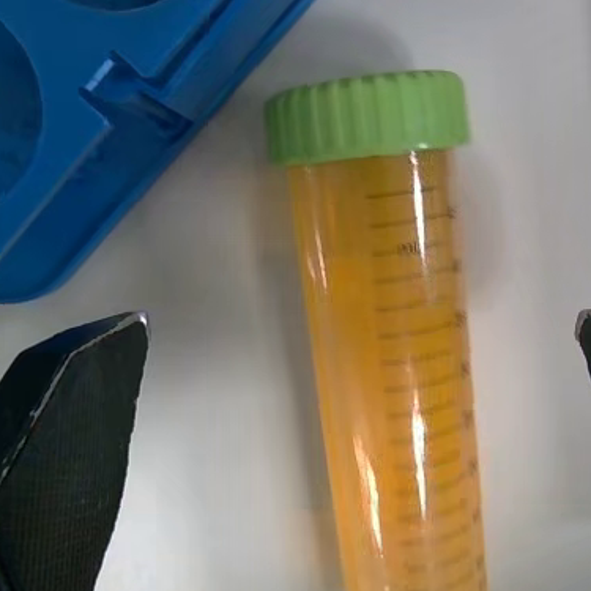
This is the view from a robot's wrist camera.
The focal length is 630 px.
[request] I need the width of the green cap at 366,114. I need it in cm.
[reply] 1.3 cm
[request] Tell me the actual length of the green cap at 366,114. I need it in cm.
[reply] 3.5 cm
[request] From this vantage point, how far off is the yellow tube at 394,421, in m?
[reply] 0.112 m
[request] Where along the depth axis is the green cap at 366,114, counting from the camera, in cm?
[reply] 10.2 cm
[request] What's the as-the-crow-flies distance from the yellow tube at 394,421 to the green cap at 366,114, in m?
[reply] 0.054 m
